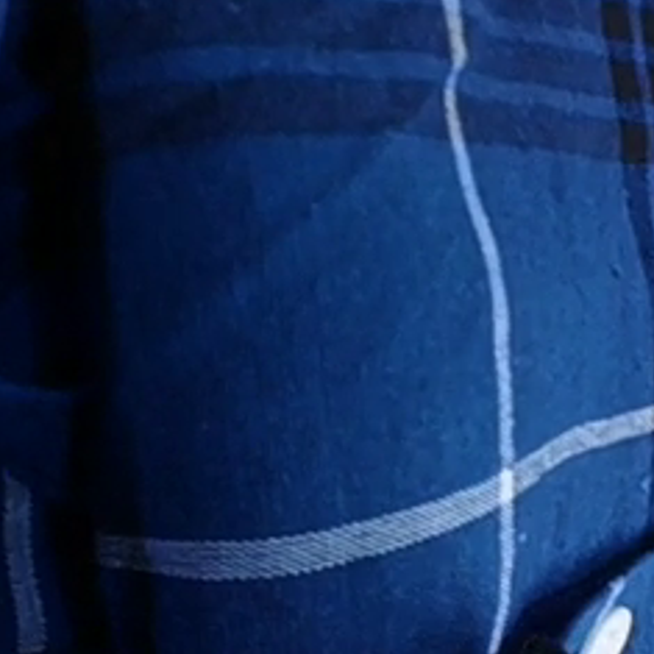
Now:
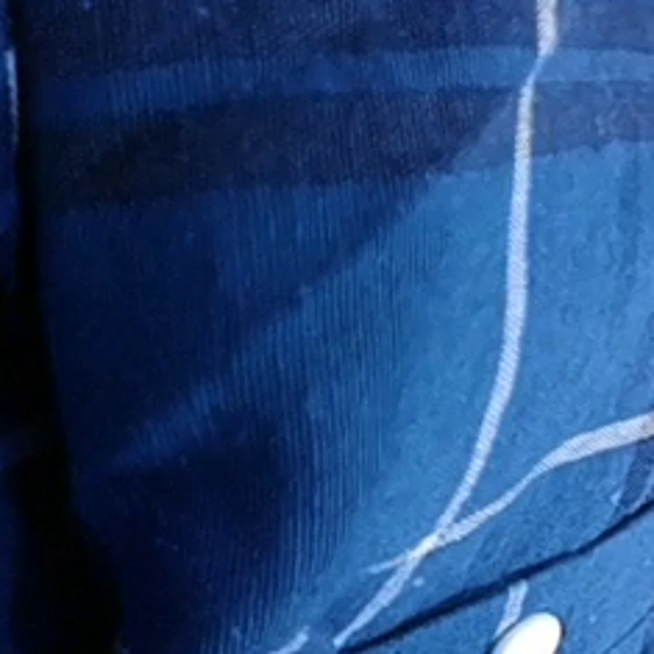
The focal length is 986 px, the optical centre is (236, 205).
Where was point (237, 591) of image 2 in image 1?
moved
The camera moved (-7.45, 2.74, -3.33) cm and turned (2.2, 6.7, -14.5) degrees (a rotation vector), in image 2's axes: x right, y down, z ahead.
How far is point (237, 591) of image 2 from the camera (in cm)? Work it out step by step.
Match in image 1: it moved, so can't triangulate
Estimated depth: about 7.0 cm
